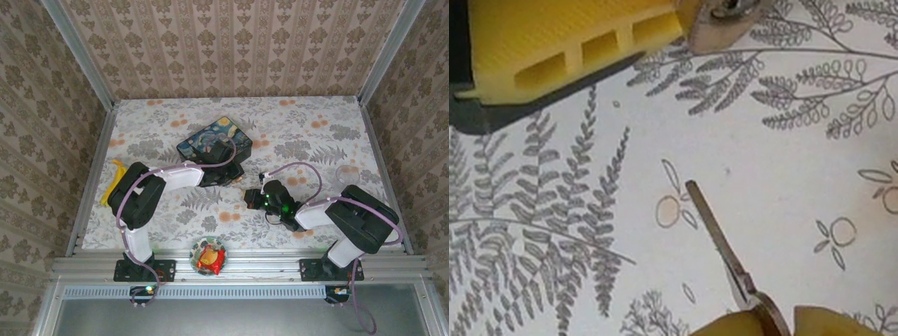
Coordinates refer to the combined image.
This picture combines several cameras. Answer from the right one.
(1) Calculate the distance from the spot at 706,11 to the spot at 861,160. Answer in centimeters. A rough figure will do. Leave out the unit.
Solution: 5
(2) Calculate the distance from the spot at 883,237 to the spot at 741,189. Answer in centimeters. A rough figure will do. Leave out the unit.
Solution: 4
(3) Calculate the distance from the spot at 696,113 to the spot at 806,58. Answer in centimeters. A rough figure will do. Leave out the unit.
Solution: 3
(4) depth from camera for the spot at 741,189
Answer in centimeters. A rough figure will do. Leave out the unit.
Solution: 15
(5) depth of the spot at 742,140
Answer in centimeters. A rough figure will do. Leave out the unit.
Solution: 15
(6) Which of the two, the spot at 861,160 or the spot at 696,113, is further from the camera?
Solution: spot at 696,113
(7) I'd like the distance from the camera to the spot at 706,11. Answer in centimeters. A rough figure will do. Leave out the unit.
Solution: 10
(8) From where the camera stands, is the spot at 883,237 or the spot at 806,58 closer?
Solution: spot at 883,237
